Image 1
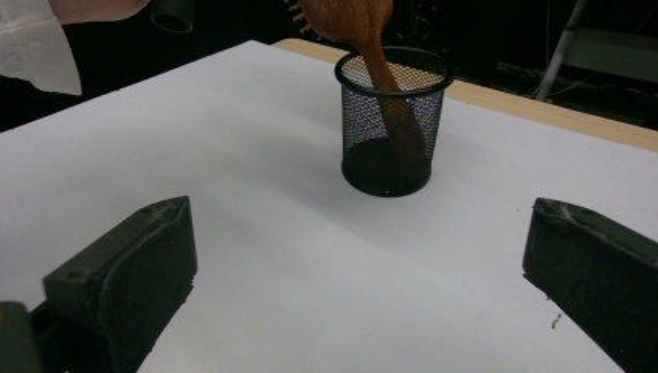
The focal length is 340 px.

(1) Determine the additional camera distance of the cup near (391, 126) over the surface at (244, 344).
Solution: 42 millimeters.
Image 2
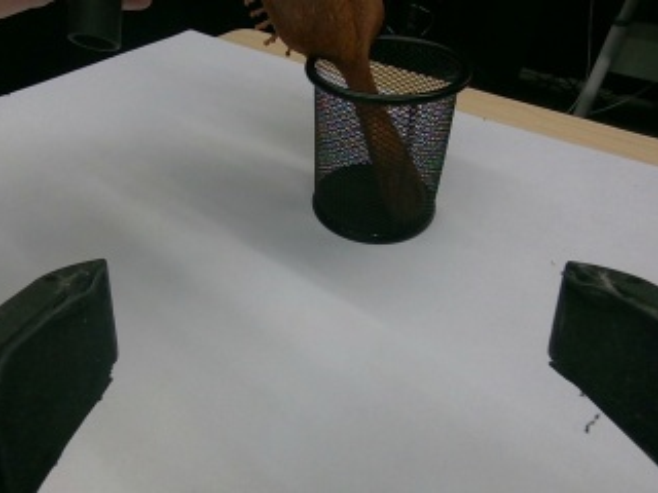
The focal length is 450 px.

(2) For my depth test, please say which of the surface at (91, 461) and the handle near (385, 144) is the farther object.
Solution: The handle near (385, 144).
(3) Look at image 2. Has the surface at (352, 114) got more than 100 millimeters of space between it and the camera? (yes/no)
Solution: Yes.
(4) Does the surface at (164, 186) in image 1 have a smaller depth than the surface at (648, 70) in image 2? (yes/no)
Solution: Yes.
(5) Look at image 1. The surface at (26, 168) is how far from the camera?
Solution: 340 millimeters.
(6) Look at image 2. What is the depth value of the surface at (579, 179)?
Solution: 339 millimeters.
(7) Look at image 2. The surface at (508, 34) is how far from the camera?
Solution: 1514 millimeters.
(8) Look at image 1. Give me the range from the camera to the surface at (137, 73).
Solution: 779 millimeters.
